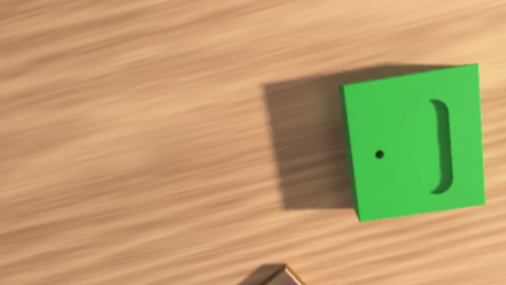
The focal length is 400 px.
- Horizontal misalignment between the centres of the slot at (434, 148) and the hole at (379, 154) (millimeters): 37
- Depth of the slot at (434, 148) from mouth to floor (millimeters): 4
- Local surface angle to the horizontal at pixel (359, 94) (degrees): 0
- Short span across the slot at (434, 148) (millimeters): 21
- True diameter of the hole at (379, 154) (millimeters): 6
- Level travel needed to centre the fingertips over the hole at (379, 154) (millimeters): 68
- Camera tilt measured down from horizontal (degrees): 80
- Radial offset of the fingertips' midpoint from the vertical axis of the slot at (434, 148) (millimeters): 104
